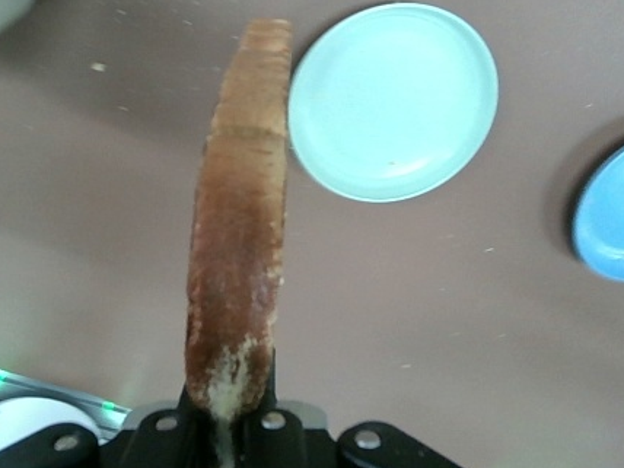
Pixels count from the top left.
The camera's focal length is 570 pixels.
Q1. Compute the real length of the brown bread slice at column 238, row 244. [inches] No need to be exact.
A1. 4 in.

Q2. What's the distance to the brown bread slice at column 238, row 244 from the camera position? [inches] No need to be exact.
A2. 4 in.

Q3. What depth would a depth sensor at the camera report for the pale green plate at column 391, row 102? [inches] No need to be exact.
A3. 22 in.

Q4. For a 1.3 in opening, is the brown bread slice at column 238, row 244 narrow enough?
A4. Yes.

